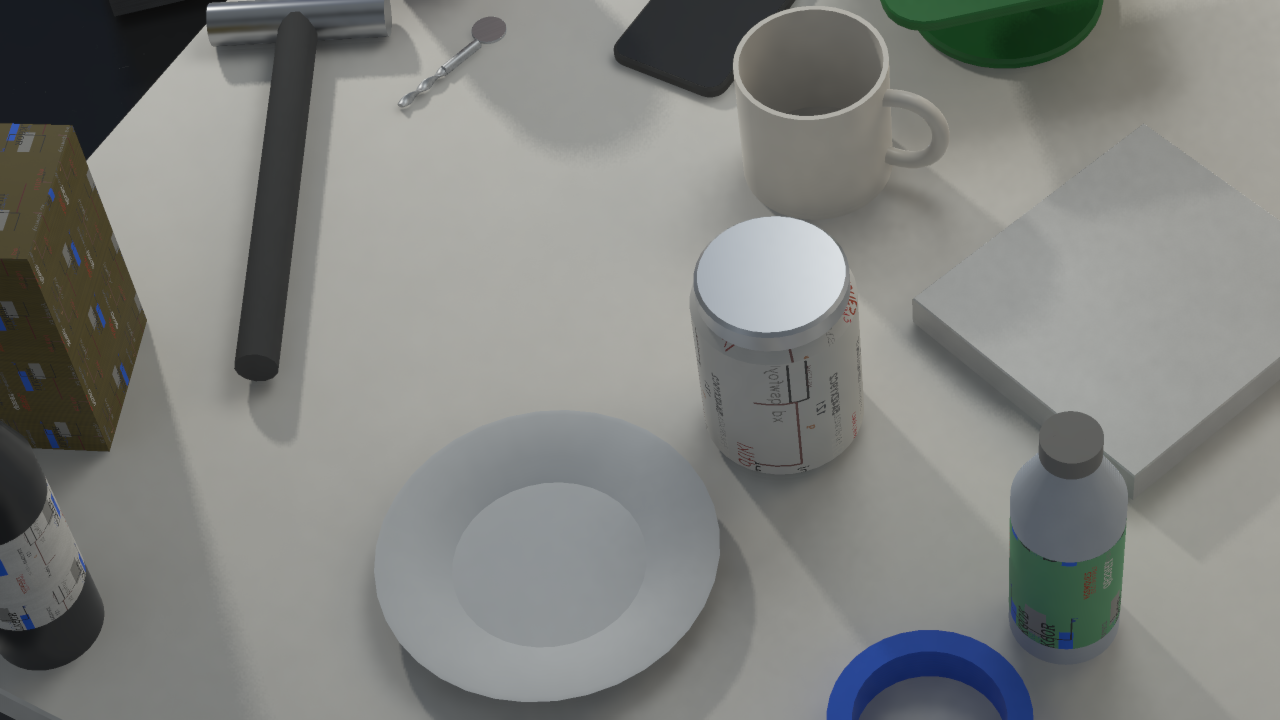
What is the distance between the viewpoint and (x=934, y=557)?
1461 mm

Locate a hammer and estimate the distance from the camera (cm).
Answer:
[282, 146], 164.7 cm

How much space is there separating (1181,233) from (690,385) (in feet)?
0.928

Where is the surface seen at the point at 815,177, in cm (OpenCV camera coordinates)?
(9.8, -10.2, 157.7)

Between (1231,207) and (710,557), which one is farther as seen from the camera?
(1231,207)

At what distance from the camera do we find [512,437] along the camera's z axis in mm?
1517

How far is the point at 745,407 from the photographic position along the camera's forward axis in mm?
1454

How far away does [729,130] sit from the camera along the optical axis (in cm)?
165.5

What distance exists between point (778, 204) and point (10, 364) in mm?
438

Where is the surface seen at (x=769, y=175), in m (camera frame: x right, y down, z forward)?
(0.073, -0.104, 1.591)

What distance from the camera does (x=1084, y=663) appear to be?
4.640 feet

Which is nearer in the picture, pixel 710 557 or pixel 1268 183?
pixel 710 557

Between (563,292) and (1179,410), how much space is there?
0.353 meters

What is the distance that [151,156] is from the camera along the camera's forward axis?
1.687 meters

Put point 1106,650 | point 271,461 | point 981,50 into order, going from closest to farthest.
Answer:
point 1106,650
point 271,461
point 981,50

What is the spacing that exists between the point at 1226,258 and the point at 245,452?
1.795 ft

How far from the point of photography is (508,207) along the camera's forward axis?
1635mm

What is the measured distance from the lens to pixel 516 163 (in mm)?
1655
